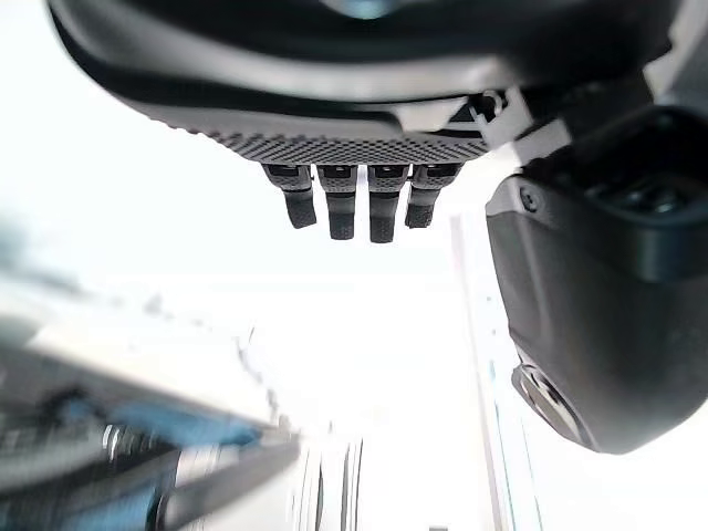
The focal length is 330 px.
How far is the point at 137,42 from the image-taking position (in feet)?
0.148

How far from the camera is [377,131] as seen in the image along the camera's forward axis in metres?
0.063

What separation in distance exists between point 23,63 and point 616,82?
1.174ft

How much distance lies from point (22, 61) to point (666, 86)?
1.193 feet

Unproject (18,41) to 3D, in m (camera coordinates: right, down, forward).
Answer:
(-0.244, -0.163, 0.220)

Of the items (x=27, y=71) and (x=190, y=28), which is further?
(x=27, y=71)

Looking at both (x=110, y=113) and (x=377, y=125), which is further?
(x=110, y=113)

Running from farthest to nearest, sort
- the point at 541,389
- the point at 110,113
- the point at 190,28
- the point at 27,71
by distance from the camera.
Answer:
the point at 110,113 > the point at 27,71 > the point at 541,389 > the point at 190,28

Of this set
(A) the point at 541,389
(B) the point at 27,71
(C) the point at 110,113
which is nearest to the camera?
(A) the point at 541,389

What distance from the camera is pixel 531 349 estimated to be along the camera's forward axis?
7.4cm

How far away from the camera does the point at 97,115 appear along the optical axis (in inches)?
11.26

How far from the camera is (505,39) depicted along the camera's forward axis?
4.4 centimetres

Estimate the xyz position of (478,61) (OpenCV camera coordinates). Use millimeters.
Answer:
(15, -30, 47)

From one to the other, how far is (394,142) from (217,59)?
0.110 ft

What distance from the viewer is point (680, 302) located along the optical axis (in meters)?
0.046

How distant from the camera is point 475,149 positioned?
0.234 ft

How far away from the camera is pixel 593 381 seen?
60mm

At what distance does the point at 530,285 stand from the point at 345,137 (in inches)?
1.84

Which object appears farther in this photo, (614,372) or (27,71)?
(27,71)

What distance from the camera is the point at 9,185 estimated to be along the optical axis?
244 mm

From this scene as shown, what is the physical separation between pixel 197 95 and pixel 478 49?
0.139 feet

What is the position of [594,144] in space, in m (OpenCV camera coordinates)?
(0.035, -0.021, 0.052)

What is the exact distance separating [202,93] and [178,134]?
389 millimetres
